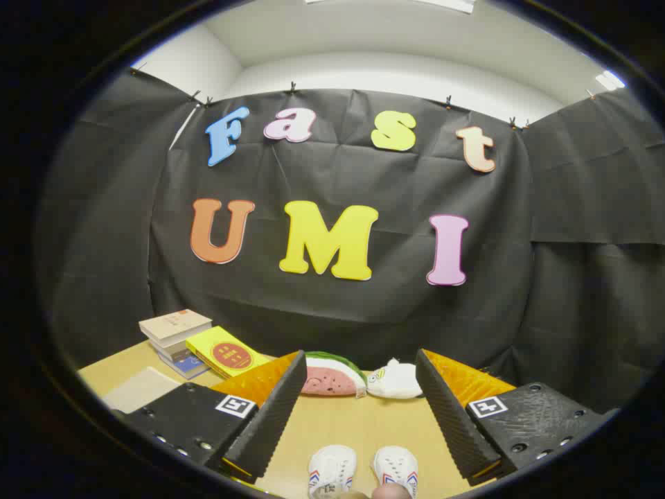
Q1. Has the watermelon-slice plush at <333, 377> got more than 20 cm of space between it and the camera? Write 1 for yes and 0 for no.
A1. 1

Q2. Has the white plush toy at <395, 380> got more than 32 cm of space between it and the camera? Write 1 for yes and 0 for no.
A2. 1

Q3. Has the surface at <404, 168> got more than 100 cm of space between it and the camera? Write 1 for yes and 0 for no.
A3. 0

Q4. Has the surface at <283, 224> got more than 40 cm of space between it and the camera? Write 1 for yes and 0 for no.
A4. 1

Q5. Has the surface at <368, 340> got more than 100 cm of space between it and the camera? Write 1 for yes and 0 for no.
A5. 0

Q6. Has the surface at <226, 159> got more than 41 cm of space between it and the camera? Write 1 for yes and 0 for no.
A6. 1

